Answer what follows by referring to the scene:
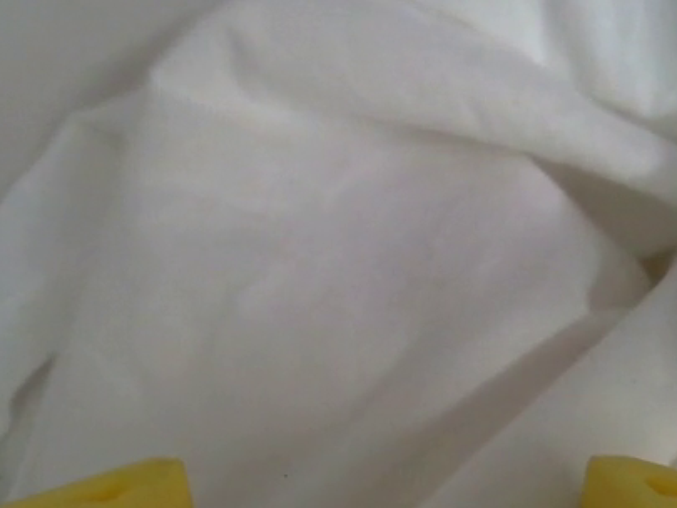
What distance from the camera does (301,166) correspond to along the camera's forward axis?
5.90 inches

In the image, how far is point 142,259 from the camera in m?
0.145

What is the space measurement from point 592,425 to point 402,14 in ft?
0.308

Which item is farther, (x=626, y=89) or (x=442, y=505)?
(x=626, y=89)

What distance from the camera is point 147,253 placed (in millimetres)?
145

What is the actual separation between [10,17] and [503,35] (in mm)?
166

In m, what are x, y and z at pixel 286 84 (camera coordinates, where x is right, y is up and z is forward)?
(-0.012, 0.038, 0.149)

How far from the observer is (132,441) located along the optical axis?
138mm

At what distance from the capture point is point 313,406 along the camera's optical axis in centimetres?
12.8

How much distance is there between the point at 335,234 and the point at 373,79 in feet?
0.114

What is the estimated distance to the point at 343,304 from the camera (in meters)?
0.136

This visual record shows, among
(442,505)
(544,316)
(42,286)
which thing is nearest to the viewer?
(442,505)

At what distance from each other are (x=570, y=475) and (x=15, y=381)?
150 millimetres

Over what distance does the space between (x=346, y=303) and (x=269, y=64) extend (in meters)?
0.057

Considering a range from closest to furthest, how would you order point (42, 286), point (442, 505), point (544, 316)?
point (442, 505) < point (544, 316) < point (42, 286)

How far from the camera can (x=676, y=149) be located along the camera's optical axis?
13.0 centimetres

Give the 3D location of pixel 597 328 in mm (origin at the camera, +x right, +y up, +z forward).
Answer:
(48, -14, 120)

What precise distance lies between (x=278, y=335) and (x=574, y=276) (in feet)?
0.198

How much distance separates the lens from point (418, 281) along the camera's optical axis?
134 mm

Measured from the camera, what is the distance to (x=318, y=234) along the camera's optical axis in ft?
0.472

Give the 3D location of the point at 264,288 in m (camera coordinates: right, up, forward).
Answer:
(-0.015, -0.007, 0.140)

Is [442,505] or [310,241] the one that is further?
[310,241]

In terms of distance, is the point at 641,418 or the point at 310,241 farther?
the point at 310,241
